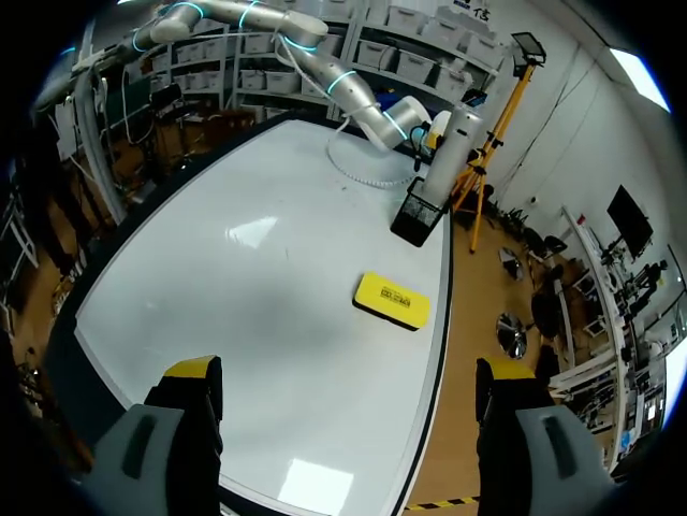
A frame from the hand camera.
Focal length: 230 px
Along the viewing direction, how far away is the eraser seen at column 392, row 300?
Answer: around 314 millimetres
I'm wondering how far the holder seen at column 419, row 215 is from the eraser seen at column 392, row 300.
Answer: around 169 millimetres
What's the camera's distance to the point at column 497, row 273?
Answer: around 1655 millimetres
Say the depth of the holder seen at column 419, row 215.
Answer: around 388 millimetres
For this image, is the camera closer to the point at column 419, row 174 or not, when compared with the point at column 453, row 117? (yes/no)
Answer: no
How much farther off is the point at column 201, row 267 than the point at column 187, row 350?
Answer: around 74 millimetres
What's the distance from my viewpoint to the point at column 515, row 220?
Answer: around 2243 millimetres
